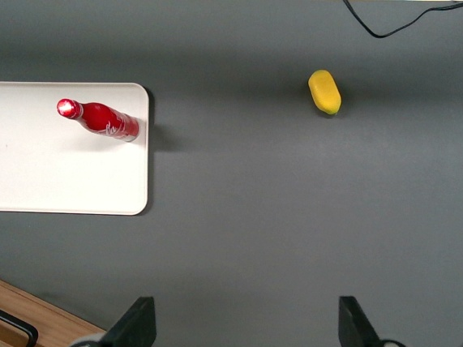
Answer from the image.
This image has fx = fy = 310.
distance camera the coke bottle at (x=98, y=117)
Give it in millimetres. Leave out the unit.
509
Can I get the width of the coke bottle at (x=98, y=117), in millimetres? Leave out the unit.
49
